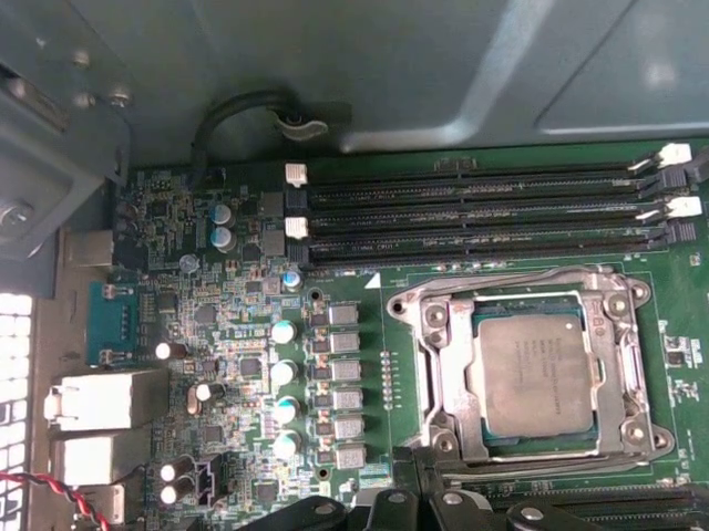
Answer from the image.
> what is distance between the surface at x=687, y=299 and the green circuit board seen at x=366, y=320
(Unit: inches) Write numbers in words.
Five inches
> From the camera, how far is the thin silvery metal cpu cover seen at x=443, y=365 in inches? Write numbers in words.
Six inches
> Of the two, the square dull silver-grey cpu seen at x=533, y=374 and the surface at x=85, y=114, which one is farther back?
The square dull silver-grey cpu seen at x=533, y=374
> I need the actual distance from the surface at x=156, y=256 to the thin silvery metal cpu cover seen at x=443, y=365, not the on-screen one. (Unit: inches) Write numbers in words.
Five inches
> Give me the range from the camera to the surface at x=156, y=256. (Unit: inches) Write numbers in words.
Seven inches
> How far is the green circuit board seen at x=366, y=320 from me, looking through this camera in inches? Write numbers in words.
Seven inches
